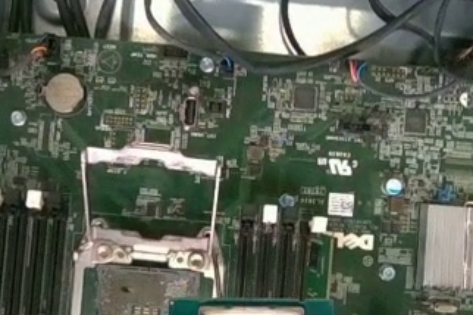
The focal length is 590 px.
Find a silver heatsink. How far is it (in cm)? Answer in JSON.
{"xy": [466, 240], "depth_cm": 28.9}
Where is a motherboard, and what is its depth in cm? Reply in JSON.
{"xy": [414, 214], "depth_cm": 29.9}
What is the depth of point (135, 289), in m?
0.292
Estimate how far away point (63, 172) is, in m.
0.298
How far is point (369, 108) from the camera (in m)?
0.301
